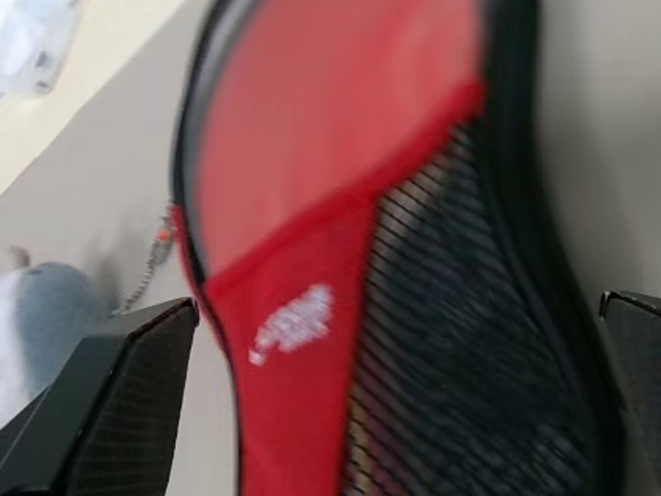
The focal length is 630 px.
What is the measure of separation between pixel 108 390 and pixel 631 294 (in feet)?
0.262

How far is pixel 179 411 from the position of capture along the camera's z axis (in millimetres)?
94

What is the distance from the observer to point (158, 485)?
8.4cm

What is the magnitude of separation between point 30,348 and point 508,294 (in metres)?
0.214

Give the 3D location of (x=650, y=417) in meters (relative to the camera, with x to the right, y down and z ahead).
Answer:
(0.047, 0.025, 0.090)

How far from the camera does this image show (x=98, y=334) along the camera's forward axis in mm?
82

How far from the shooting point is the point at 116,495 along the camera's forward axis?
0.227 feet

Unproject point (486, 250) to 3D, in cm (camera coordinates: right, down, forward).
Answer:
(3.3, 0.1, 13.2)

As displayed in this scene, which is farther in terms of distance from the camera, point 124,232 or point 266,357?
point 124,232

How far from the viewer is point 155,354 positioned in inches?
3.32

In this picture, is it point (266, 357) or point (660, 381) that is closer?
point (660, 381)

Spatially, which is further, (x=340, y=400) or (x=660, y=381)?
(x=340, y=400)

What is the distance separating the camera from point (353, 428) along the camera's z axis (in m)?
0.146

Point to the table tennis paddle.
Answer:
(340,89)

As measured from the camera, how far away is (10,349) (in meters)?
0.260

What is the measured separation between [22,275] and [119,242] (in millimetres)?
65

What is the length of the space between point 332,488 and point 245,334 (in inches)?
2.37

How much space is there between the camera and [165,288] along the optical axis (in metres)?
0.294
